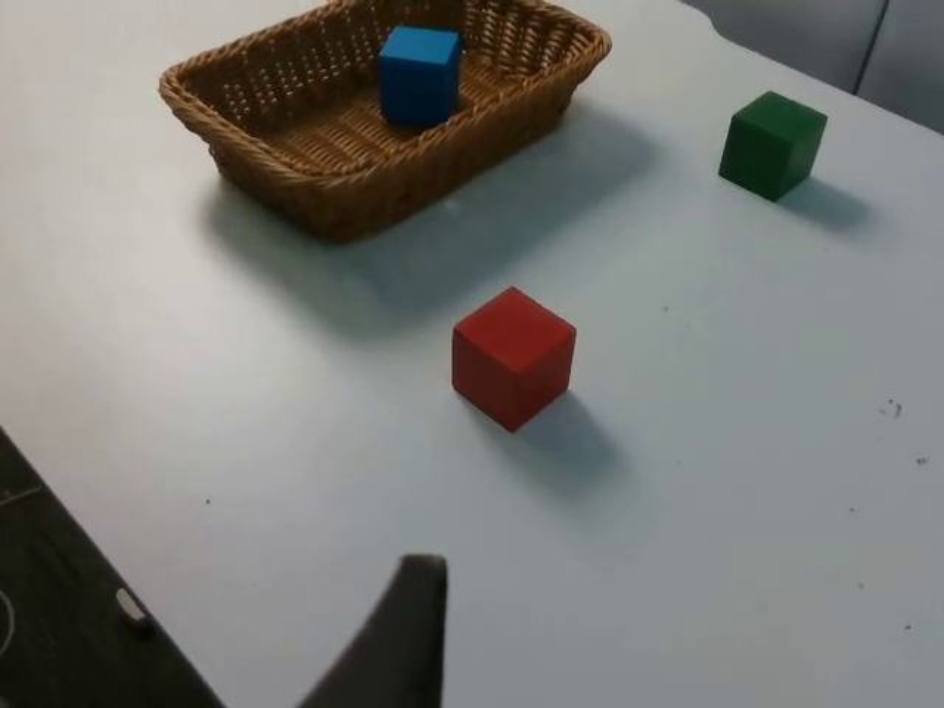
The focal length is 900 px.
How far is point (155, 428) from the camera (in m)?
0.497
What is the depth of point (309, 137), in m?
0.678
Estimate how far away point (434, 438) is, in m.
0.497
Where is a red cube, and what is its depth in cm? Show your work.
Position in the image: (512, 359)
Edges: (475, 404), (547, 309)
Size in the image = sqrt((547 - 475)^2 + (404 - 309)^2) = 119 px
Real size: about 6.7 cm
Depth = focal length * real size / size in the image = 900 * 6.7 / 119 = 50.7 cm
